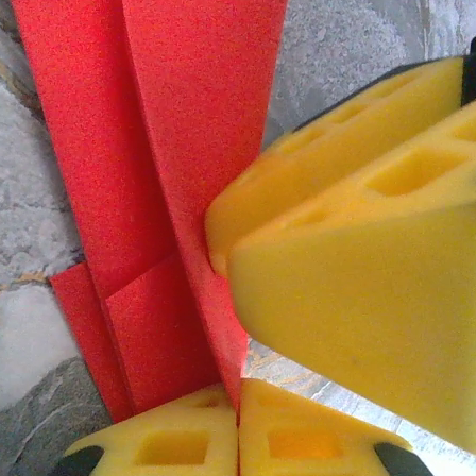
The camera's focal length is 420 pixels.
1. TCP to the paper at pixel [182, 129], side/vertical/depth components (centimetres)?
1.1 to the left / 5.7 up / 1.7 forward
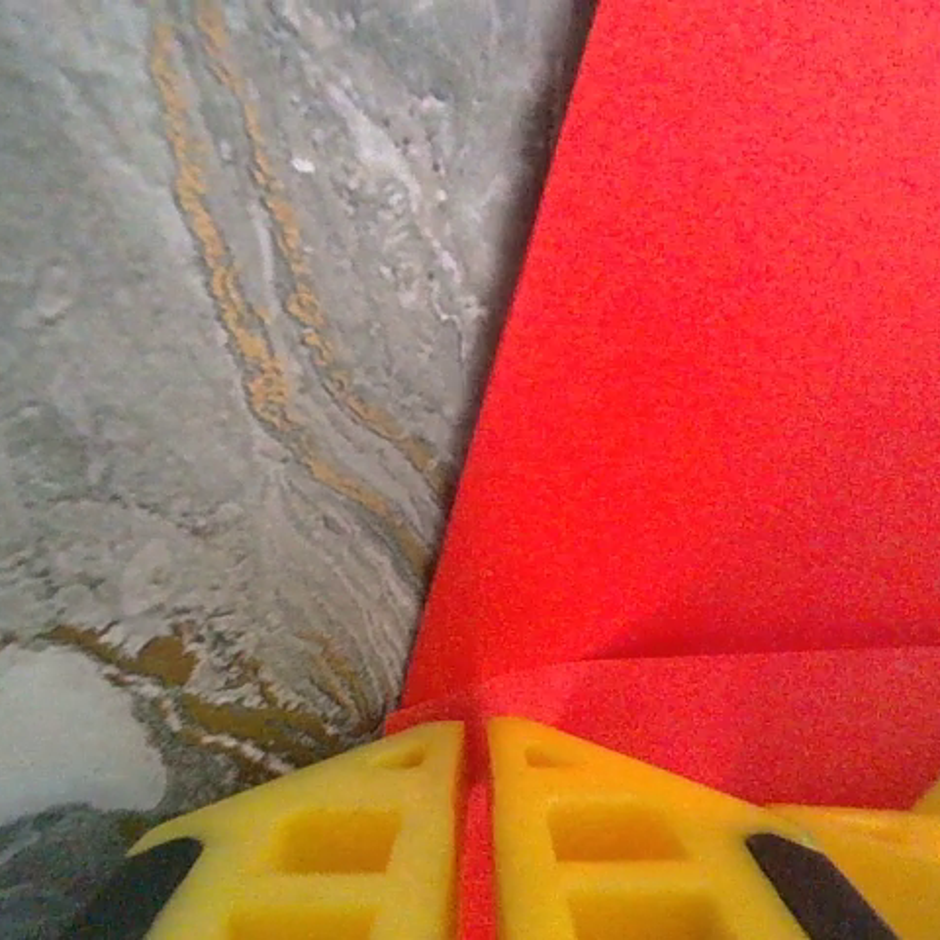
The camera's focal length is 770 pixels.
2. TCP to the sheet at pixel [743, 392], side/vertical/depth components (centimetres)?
3.7 to the right / 3.6 up / 3.1 forward
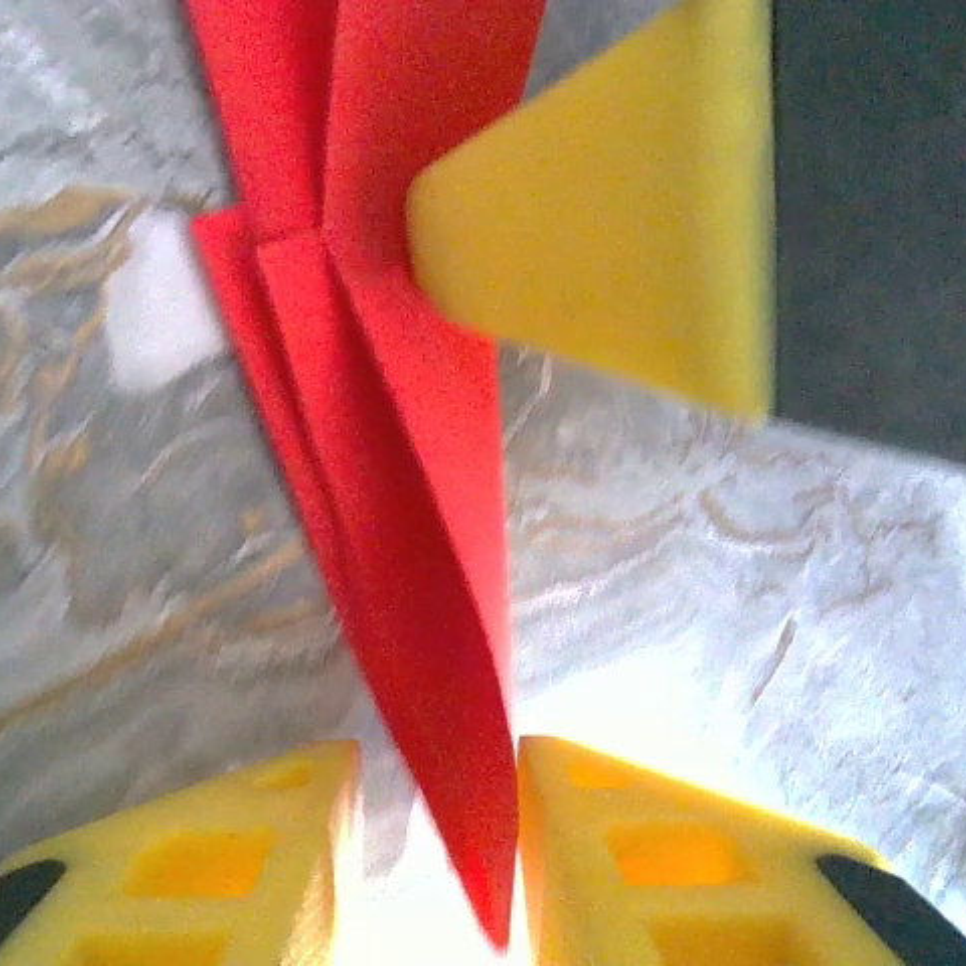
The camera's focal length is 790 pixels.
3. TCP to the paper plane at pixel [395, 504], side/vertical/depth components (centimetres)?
0.5 to the left / 2.7 up / 1.8 forward
